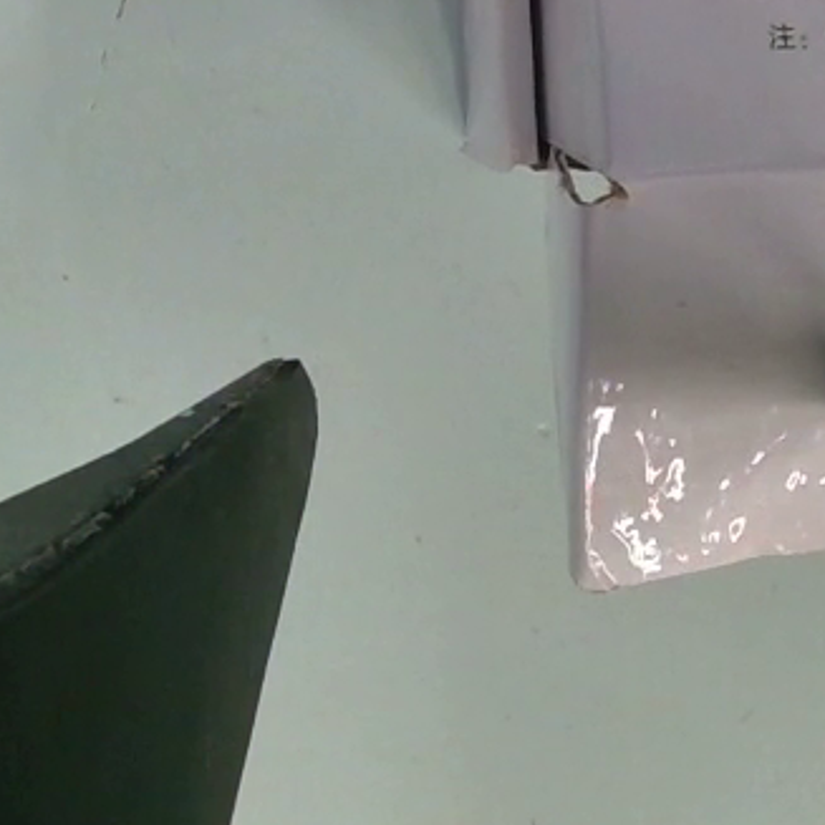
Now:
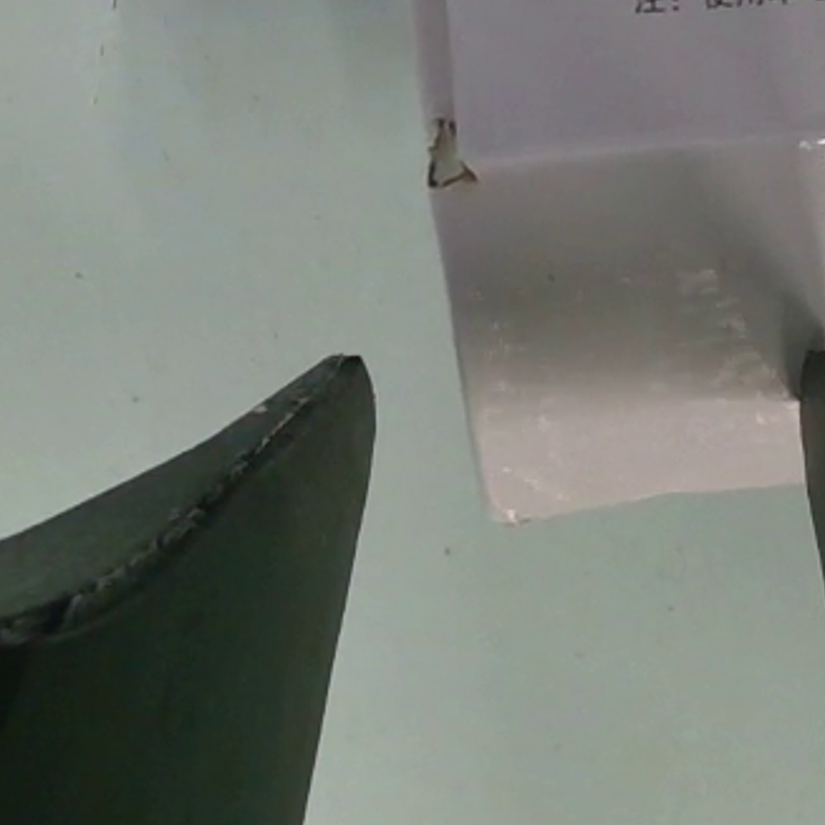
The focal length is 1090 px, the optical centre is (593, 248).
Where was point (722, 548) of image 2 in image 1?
hidden
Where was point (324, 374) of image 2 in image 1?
on the gripper
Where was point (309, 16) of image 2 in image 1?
[315, 37]
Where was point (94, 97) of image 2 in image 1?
[93, 102]
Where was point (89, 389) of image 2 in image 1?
[69, 390]
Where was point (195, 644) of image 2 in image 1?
on the gripper
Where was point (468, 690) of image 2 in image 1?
[429, 670]
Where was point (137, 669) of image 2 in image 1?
on the gripper
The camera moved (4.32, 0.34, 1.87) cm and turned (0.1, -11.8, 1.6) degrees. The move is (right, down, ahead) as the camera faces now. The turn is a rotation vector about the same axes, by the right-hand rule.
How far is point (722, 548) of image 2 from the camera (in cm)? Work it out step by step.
Same point in image 1: hidden, so can't triangulate
Depth by eye ≈ 22.6 cm
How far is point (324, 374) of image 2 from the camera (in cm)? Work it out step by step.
Same point in image 1: it moves with the camera, so can't triangulate
Depth by eye ≈ 13.4 cm
